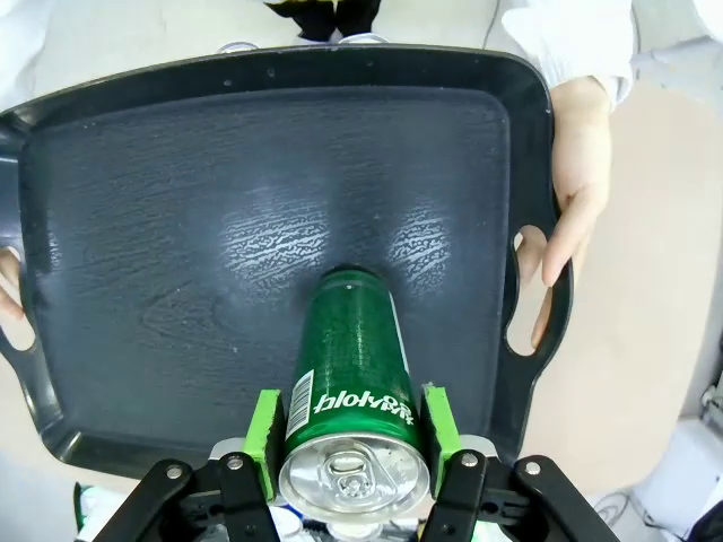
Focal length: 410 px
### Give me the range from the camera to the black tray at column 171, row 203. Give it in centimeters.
27.1 cm

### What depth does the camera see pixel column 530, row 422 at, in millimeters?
482 mm

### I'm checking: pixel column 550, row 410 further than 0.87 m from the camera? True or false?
False

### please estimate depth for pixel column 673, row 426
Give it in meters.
0.498 m

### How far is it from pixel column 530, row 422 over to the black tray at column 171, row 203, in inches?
18.8 in

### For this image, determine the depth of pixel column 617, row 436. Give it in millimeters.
496 mm

